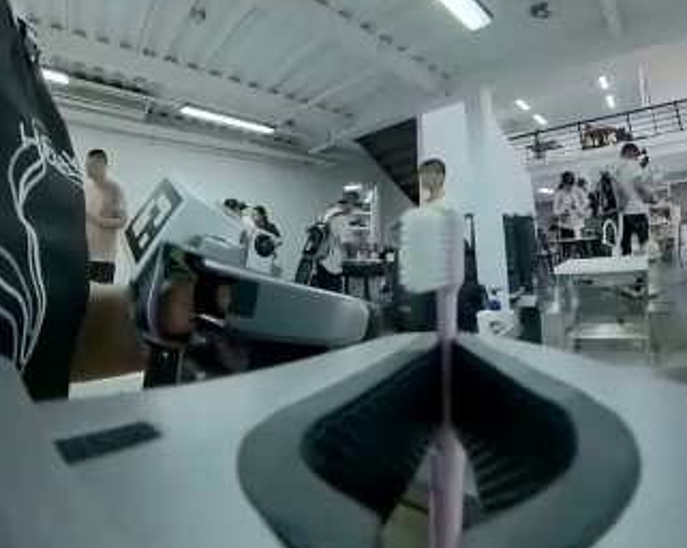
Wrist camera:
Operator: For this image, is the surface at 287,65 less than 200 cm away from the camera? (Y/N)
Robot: N.
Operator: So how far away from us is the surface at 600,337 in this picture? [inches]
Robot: 75.0 in.
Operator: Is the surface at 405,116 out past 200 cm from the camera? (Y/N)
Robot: Y.
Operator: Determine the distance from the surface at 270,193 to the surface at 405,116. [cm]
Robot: 223.0 cm.
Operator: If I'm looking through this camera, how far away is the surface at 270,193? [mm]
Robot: 4584 mm.
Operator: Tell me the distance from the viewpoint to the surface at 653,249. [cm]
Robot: 181.5 cm.
